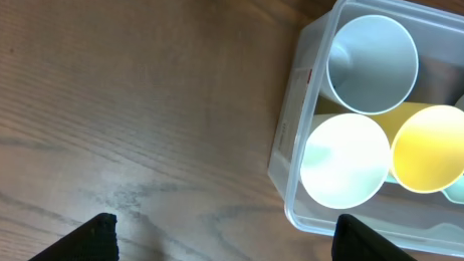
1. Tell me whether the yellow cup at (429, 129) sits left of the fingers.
No.
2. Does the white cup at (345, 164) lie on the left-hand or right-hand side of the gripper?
Right.
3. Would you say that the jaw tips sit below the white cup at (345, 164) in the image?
Yes.
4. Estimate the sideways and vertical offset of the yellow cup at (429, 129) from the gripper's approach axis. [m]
0.18 metres right, 0.06 metres down.
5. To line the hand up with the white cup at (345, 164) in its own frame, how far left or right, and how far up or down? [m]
0.10 metres right, 0.08 metres down.
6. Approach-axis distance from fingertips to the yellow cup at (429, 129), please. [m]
0.17 metres.
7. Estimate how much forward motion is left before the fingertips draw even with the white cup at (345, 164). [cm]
15 centimetres.
